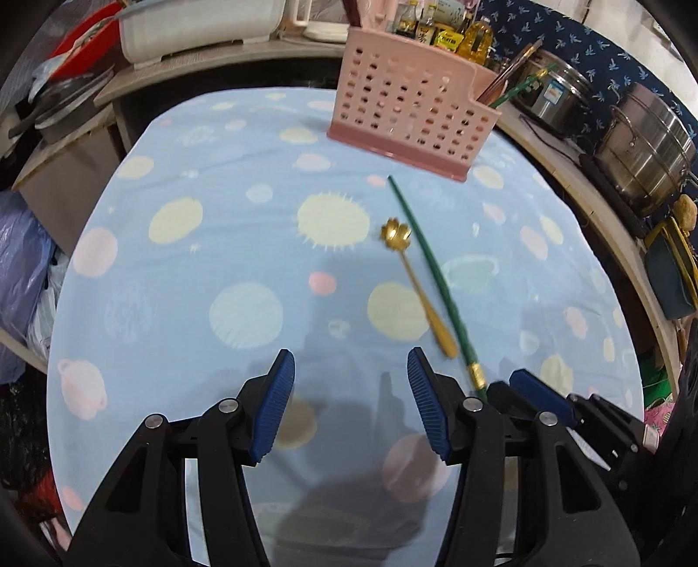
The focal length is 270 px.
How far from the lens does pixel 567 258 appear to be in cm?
27.4

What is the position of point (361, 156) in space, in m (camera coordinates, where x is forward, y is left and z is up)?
(0.282, -0.013, 0.144)

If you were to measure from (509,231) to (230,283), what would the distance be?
287 millimetres

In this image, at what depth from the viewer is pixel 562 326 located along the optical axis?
0.21 m

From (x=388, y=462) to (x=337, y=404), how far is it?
0.05m

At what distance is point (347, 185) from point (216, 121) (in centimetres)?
22.2

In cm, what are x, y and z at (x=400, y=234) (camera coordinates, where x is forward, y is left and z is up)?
(21.2, -4.1, 3.9)

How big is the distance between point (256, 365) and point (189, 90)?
23.47 inches

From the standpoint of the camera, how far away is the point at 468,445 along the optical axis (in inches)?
2.43

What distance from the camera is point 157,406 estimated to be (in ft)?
0.39

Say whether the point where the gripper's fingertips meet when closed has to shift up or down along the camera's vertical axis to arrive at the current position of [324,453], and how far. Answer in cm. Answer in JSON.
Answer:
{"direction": "down", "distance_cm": 6.0}

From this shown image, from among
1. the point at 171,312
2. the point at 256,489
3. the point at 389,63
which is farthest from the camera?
the point at 389,63

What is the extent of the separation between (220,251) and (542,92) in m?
0.92

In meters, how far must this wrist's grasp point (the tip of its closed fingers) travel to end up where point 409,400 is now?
0.06

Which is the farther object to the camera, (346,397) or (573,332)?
(573,332)

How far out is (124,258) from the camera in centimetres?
15.9

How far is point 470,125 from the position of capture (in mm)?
237

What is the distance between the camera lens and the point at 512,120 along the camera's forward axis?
0.49m

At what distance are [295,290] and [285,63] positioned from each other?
575 millimetres

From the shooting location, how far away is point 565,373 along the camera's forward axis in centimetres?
18.2

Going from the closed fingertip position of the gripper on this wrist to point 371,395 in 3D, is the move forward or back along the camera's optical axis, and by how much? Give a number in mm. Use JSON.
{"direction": "forward", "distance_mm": 21}

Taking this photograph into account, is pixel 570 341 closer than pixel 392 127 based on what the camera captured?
Yes

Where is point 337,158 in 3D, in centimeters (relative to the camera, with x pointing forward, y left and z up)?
(27.0, 1.3, 13.6)

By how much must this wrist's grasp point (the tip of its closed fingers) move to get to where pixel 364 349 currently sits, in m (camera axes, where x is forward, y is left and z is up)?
(0.035, -0.009, -0.007)

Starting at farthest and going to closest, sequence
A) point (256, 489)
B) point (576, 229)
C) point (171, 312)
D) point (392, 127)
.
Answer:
1. point (576, 229)
2. point (392, 127)
3. point (171, 312)
4. point (256, 489)

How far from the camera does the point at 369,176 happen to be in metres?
0.26

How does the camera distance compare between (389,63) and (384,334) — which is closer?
(384,334)
